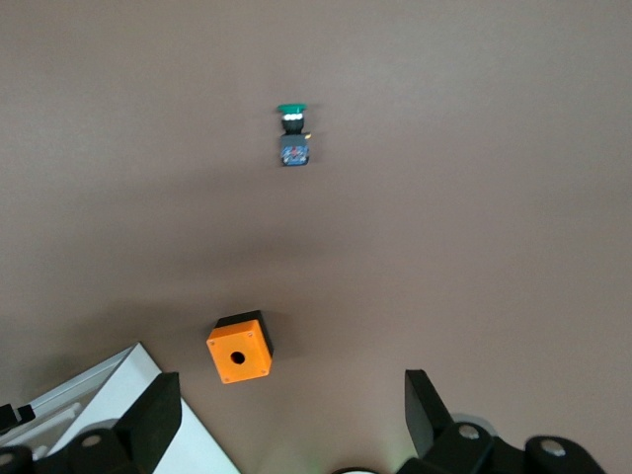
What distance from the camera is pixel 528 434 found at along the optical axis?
65.5cm

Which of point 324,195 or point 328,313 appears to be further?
point 328,313

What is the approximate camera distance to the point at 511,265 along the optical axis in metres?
0.56

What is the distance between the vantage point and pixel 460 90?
1.622 feet

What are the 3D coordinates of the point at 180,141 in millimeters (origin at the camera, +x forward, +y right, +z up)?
(530, -192, 135)

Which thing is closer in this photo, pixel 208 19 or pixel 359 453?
pixel 208 19

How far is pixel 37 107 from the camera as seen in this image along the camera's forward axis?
52.4 centimetres

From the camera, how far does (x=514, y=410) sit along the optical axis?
2.101 feet

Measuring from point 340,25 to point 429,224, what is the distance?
0.953ft

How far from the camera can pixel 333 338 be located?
0.61m

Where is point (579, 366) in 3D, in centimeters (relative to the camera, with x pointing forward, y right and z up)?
(61.0, 42.0, -20.7)

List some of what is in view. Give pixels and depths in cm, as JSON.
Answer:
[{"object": "green-capped button", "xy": [293, 134], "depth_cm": 50.2}, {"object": "orange box", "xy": [238, 348], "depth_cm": 55.3}]

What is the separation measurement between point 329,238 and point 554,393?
0.46 m

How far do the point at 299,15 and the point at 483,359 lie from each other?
0.57 metres

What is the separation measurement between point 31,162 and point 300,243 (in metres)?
0.41

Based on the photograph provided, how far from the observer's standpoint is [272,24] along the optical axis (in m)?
0.48

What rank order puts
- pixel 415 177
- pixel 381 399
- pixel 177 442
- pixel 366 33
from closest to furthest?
pixel 366 33, pixel 415 177, pixel 177 442, pixel 381 399

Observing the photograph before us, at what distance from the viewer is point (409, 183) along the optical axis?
21.01 inches
